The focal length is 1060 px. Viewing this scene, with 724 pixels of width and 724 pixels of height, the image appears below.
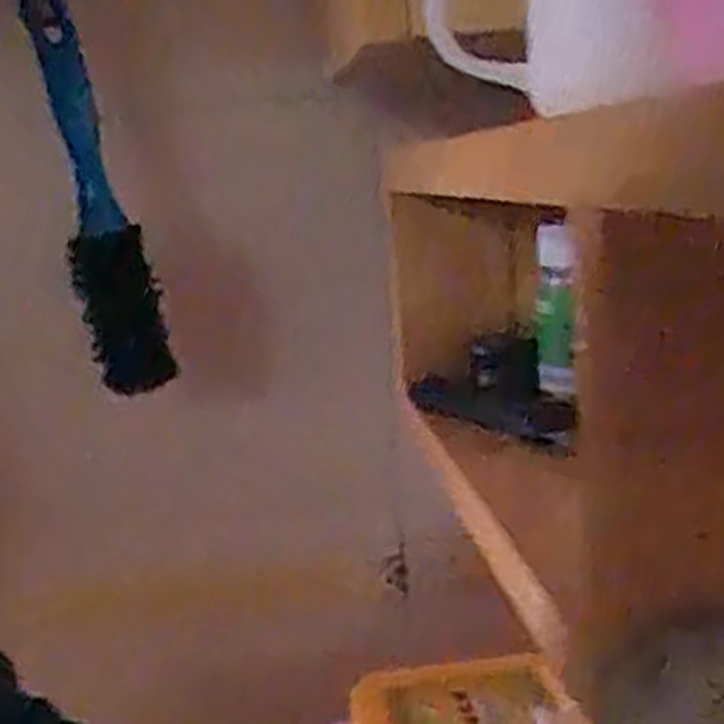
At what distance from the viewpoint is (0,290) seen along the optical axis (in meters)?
0.657

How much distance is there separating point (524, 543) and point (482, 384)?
15.9cm

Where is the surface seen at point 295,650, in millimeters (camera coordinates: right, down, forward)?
(-49, 212, 767)

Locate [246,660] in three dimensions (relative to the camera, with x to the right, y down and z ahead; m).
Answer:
(-0.083, 0.216, 0.756)

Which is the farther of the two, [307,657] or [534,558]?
[307,657]

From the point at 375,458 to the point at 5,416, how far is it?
0.779 feet

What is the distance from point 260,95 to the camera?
666 millimetres

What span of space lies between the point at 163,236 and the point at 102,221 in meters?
0.166

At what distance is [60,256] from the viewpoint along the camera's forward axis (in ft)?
2.127

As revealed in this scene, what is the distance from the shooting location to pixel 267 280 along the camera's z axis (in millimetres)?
721

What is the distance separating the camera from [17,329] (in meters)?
0.658

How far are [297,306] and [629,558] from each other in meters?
0.268

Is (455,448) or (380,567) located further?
(380,567)

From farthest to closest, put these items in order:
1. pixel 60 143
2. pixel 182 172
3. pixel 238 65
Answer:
1. pixel 182 172
2. pixel 238 65
3. pixel 60 143

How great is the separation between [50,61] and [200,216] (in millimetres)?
179

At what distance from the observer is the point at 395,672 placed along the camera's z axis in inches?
21.32

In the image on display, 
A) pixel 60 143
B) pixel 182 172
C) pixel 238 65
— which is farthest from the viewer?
pixel 182 172

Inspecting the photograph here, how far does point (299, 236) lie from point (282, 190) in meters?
0.030

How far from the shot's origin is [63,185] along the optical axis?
633 mm

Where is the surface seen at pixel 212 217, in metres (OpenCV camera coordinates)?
(-0.104, -0.100, 0.754)

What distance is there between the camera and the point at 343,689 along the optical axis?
771mm

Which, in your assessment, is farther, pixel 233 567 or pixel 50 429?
pixel 233 567

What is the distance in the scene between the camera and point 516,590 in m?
0.711
